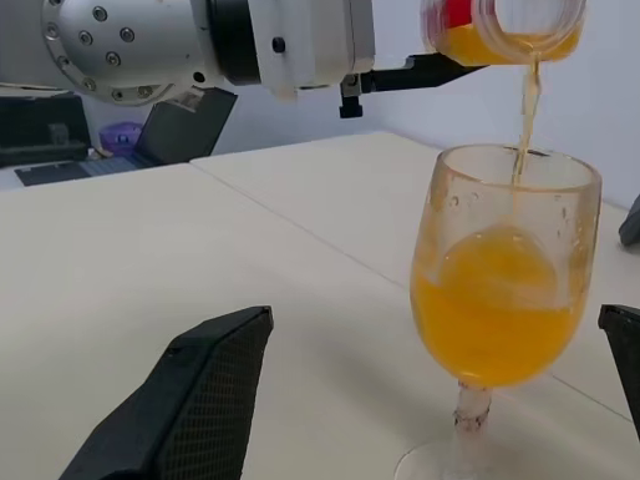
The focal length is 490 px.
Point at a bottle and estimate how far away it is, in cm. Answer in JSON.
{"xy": [481, 19], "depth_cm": 18.8}
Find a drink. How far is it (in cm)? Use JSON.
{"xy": [497, 318], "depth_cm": 17.7}
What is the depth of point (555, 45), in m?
0.19
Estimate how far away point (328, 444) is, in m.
0.27
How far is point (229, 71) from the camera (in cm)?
23.5
